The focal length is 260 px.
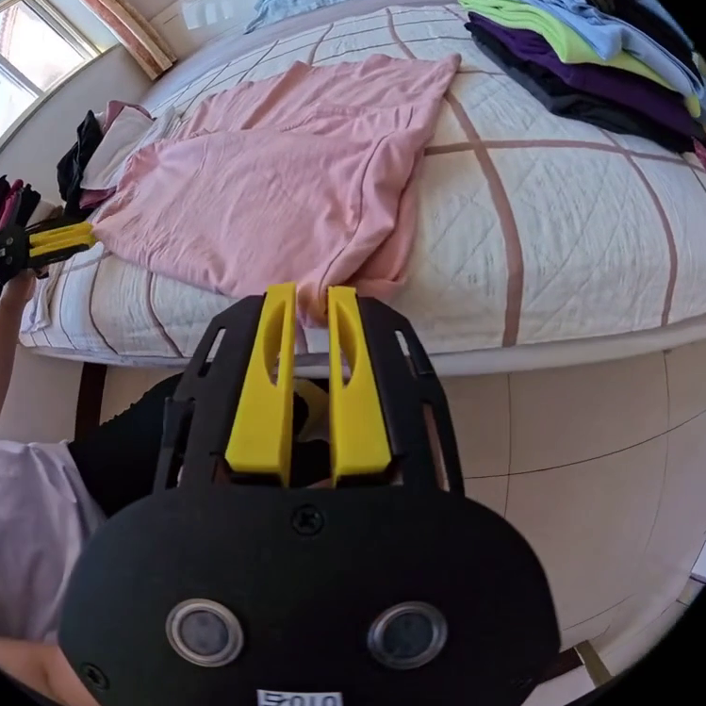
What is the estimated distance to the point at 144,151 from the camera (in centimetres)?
27.5

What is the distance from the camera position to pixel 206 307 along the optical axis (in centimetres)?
22.7

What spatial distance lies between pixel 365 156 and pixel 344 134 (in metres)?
0.059

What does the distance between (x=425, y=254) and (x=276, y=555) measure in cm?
18.7

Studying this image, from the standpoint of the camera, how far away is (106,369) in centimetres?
103.2

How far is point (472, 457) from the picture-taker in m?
0.629

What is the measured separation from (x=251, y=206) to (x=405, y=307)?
0.543ft

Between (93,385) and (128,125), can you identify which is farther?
(93,385)

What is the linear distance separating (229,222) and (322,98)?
0.712 feet

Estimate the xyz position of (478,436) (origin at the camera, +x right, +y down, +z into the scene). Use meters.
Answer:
(0.327, 0.219, 0.637)

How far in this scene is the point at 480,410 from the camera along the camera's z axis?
2.130ft

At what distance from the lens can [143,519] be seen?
39mm

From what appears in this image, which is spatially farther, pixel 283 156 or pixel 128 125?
pixel 128 125

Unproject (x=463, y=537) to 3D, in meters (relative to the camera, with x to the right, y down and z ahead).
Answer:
(0.025, 0.041, 0.048)

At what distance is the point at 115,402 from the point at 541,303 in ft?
5.029

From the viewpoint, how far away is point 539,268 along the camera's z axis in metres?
0.160

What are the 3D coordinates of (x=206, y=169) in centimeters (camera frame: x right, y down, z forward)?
(-17.0, -21.9, 23.3)

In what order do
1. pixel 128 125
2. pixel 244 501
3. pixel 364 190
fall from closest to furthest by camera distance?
pixel 244 501
pixel 364 190
pixel 128 125

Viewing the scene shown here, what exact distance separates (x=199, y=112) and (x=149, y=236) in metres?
0.360

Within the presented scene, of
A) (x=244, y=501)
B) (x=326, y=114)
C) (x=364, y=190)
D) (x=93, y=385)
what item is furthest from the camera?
(x=93, y=385)

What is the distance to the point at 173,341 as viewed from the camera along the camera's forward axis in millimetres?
275

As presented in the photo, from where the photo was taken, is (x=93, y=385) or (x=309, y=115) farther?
(x=93, y=385)

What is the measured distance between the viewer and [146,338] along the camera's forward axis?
0.920ft
